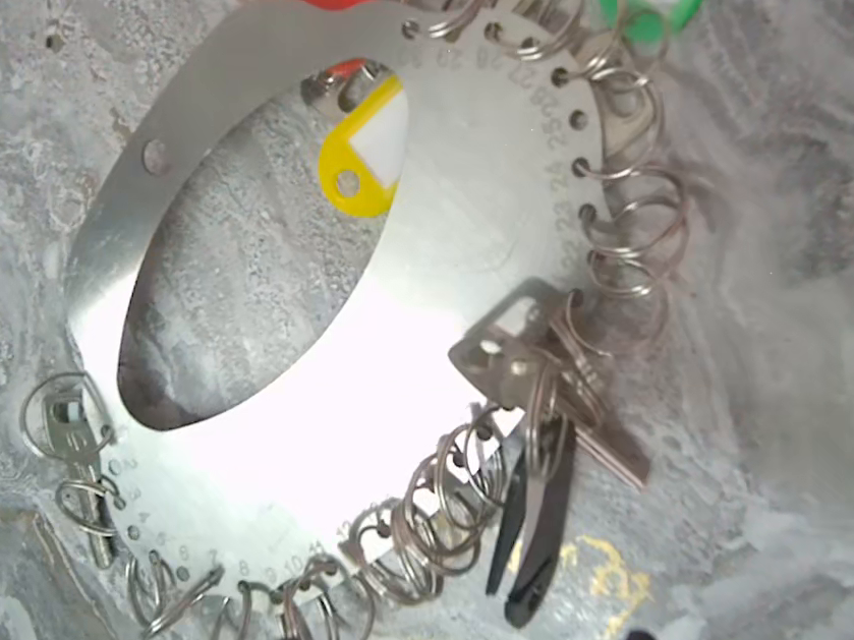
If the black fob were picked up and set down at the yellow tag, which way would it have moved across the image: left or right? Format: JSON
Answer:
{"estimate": "left"}
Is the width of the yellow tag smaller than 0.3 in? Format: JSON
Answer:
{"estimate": false}
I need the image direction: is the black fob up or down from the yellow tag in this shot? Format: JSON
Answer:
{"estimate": "down"}
